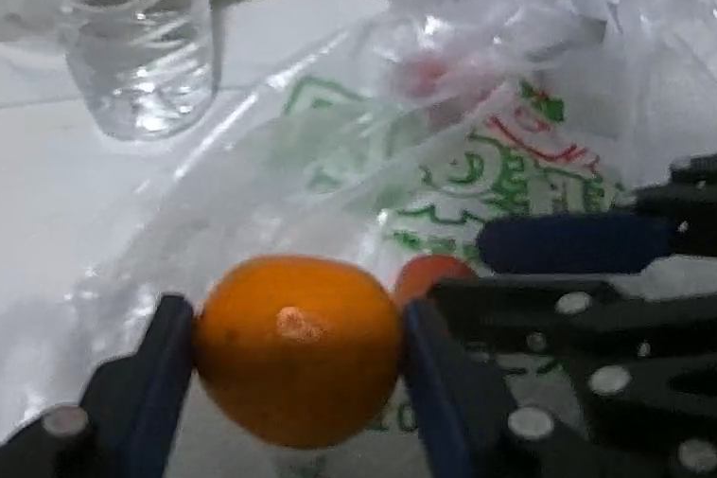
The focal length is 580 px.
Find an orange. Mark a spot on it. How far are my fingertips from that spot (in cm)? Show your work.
Where the fingertips would meet: at (292, 318), depth ≈ 13.1 cm
Orange: at (294, 341), depth ≈ 10.2 cm
Forward = object depth − fingertip depth = 10.2 − 13.1 = -2.9 cm
Right of the fingertips ≈ 0.0 cm
Down from the fingertips ≈ -0.3 cm
Total distance = √(forward² + right² + down²) = √((-2.9)² + 0.0² + (-0.3)²) = 2.9 cm
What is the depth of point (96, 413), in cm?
8.0
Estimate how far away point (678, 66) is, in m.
0.228
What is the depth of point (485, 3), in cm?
20.2
